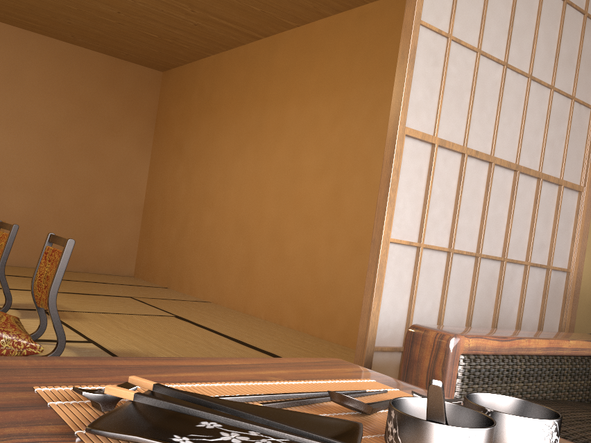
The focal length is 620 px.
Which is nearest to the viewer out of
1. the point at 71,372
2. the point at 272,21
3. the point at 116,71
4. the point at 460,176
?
the point at 71,372

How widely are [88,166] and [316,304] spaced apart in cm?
373

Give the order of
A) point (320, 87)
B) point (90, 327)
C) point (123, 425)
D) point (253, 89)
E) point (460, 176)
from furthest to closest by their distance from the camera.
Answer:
1. point (253, 89)
2. point (320, 87)
3. point (90, 327)
4. point (460, 176)
5. point (123, 425)

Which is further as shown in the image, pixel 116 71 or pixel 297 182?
pixel 116 71

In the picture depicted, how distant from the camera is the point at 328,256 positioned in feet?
15.0

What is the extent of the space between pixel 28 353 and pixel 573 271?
7.08 feet

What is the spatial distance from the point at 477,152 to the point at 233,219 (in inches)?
160

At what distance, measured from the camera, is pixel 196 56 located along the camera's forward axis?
665cm

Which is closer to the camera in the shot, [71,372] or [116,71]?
[71,372]

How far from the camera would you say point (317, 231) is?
15.5ft

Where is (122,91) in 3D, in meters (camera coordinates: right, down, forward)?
(-2.01, -1.51, 7.24)

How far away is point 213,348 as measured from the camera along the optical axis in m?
3.51

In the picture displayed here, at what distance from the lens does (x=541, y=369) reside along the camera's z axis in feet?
4.43

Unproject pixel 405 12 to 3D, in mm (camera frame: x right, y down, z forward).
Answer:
(293, -556, 1666)

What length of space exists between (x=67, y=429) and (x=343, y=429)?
8.2 inches

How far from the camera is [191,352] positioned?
3.29 m

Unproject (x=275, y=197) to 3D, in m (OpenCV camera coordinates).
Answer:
(-0.17, -0.21, 5.25)

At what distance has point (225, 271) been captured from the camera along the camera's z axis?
5729mm

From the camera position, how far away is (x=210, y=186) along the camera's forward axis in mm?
6186

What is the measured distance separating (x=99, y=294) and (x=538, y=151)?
363cm

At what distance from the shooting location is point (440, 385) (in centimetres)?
40

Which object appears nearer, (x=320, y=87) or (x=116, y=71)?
(x=320, y=87)

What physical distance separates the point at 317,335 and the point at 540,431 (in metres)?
4.10
